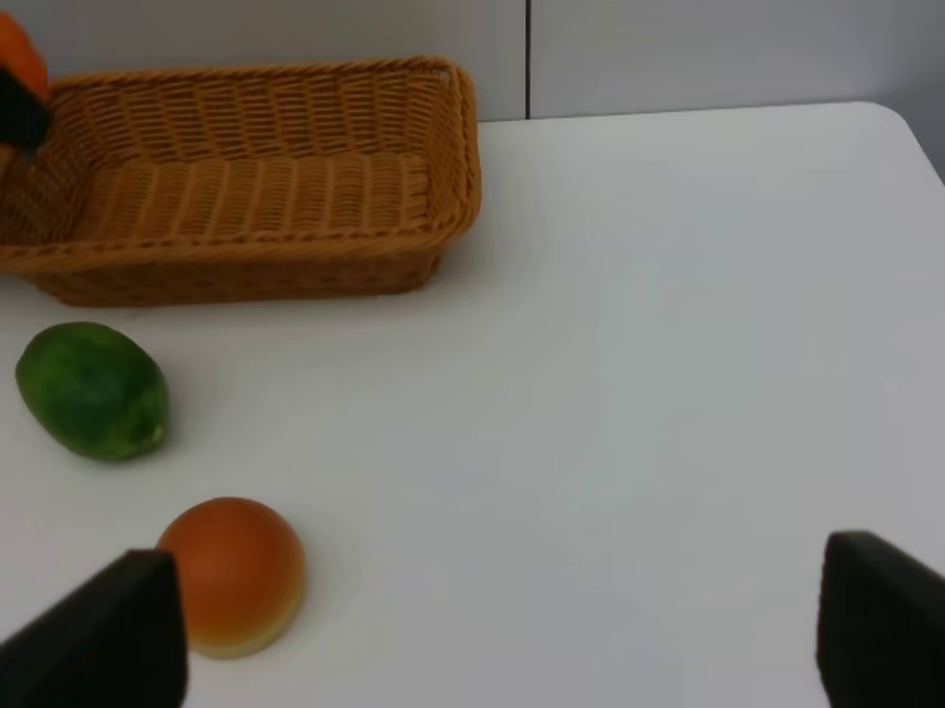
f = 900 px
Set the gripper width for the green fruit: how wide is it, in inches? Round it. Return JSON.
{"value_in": 3}

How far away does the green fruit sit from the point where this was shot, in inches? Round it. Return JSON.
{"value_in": 17}

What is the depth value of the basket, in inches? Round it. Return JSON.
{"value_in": 25}

